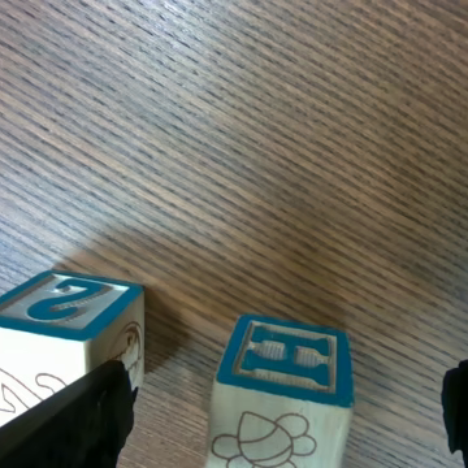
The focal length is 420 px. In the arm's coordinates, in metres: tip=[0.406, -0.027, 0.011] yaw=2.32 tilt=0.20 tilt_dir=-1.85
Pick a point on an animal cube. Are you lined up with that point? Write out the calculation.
Animal cube: pixel (61, 325)
Going straight down, the gripper lands at: (291, 384)
Offset right in the picture ≈ -0.050 m
Offset up in the picture ≈ 0.014 m
Picture right, in the arm's axes = (cos(yaw), sin(yaw)) = (cos(2.32), sin(2.32)) = (-0.681, 0.732)
Picture up, in the arm's axes = (-sin(yaw), cos(yaw)) = (-0.732, -0.681)
Move = offset right × picture right + offset up × picture up = -0.050 × (-0.681, 0.732) + 0.014 × (-0.732, -0.681) = (0.024, -0.046) m
Goal = tip + move = (0.406, -0.027) + (0.024, -0.046) = (0.430, -0.073) m
Distance to move = √(0.024² + (-0.046)²) = 0.052 m
Lined up (within 0.02 m)? 0.052 ≥ 0.02, so no
